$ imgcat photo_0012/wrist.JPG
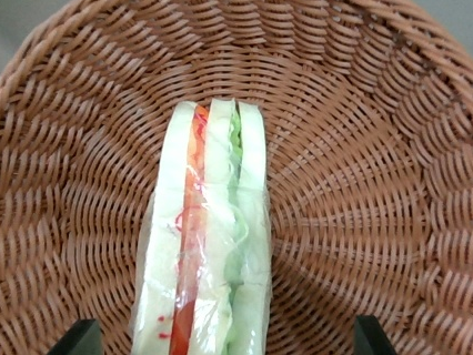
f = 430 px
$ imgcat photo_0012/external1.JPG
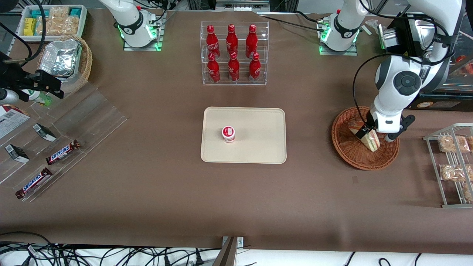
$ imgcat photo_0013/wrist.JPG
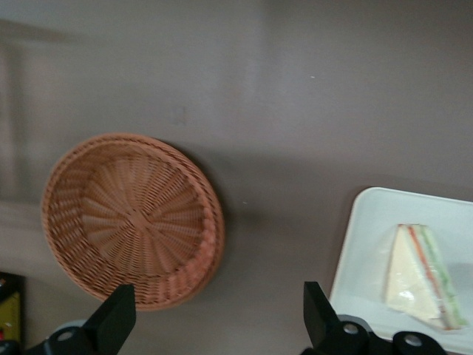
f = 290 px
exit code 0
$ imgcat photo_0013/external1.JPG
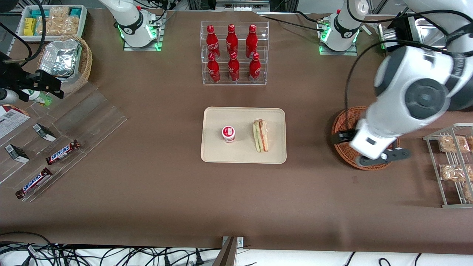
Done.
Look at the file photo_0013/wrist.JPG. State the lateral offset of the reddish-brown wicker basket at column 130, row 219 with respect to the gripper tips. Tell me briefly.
Probably 16.9 centimetres to the left.
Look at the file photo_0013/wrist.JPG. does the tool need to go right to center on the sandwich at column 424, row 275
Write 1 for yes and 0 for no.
1
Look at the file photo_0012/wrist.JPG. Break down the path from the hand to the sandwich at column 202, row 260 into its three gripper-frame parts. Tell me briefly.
The move is 0.8 centimetres to the left, 1.7 centimetres up and 0.1 centimetres forward.
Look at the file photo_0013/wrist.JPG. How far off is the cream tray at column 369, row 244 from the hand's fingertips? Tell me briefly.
Approximately 38.6 centimetres.
